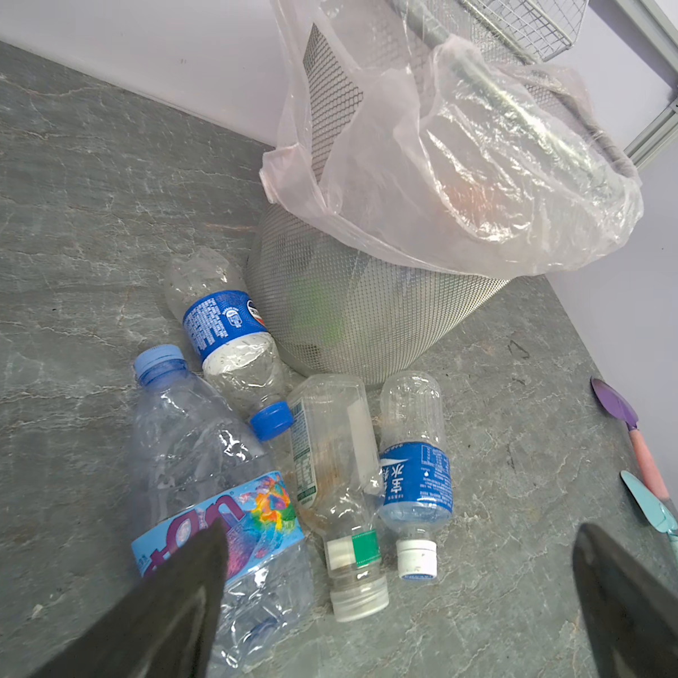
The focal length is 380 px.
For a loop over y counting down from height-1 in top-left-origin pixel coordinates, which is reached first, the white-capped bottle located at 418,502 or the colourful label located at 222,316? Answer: The white-capped bottle
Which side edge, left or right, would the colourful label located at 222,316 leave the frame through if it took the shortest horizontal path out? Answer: Left
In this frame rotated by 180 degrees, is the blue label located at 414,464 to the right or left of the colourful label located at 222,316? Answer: Left
